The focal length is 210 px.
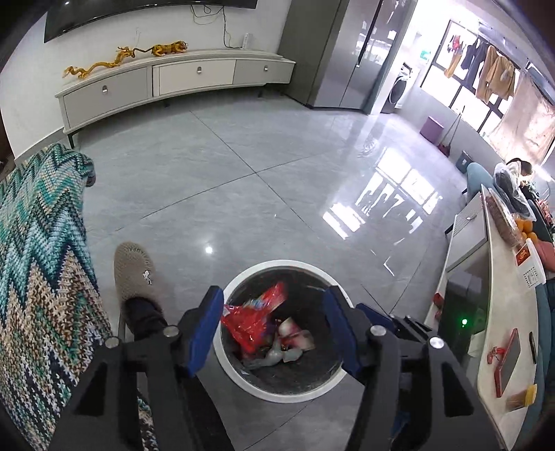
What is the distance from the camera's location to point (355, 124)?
66.49 inches

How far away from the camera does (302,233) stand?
2.572 ft

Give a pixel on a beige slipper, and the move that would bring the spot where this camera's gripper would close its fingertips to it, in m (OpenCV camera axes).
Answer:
[133, 273], offset (-0.331, 0.059, 0.285)

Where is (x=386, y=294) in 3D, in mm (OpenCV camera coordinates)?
(431, 234, 715)

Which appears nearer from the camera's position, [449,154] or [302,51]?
[302,51]

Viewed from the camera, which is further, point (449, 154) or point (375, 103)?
point (449, 154)

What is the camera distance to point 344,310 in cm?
9.0

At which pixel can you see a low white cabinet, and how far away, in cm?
[173, 83], 100.8 cm

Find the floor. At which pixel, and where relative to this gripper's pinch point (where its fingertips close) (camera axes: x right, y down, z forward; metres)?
(242,194), offset (-0.127, -0.193, 0.702)

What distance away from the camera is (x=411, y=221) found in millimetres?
1030

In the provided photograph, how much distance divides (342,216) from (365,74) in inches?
68.42

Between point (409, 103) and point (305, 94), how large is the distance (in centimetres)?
240.8

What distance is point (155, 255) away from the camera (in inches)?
23.52

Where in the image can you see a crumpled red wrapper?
[253, 318]

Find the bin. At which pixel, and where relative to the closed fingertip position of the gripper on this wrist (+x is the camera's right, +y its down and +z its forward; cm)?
(239, 374), offset (-5.0, 16.9, 12.6)

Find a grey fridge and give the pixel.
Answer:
(347, 56)

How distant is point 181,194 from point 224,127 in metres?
0.596

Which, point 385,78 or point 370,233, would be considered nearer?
point 370,233

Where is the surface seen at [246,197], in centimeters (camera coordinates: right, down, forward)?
(-11.2, -14.1, 82.5)

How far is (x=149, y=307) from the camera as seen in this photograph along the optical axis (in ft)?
1.285

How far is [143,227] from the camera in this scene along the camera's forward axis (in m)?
0.640

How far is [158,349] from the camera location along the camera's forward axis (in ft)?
0.205

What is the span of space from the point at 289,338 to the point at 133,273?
39.0 centimetres
